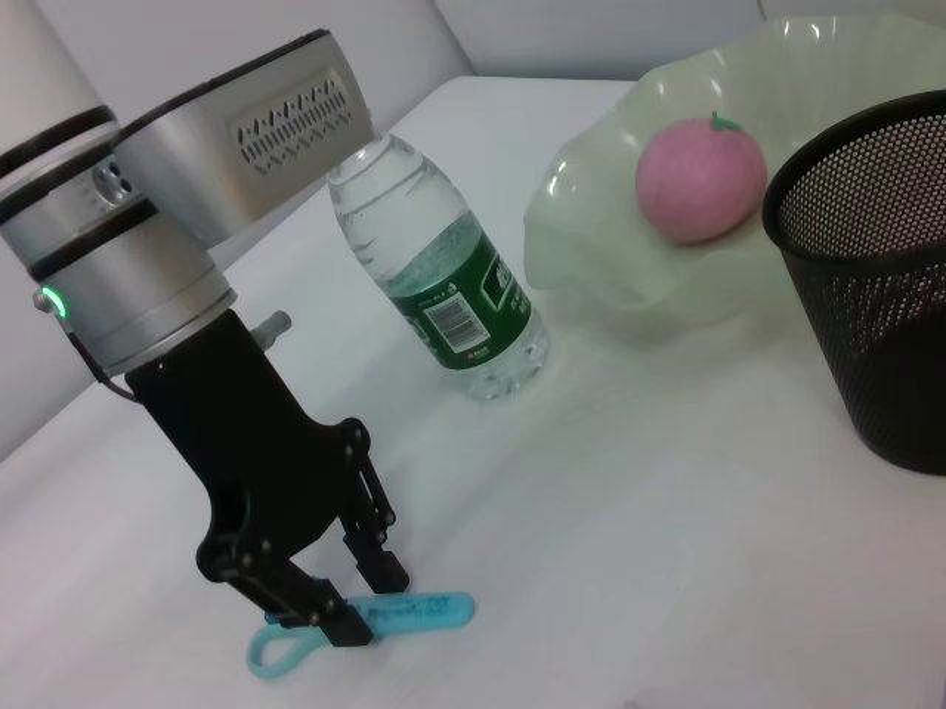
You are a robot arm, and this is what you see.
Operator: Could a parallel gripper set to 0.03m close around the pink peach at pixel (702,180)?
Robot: nope
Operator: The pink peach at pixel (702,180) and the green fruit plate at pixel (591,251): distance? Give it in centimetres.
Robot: ~7.3cm
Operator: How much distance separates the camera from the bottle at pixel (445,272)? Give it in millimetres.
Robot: ~427mm
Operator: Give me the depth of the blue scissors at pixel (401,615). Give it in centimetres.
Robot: ~39.1cm
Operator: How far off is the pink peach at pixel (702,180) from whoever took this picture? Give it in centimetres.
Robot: ~44.4cm
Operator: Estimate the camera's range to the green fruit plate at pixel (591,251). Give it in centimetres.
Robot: ~48.9cm
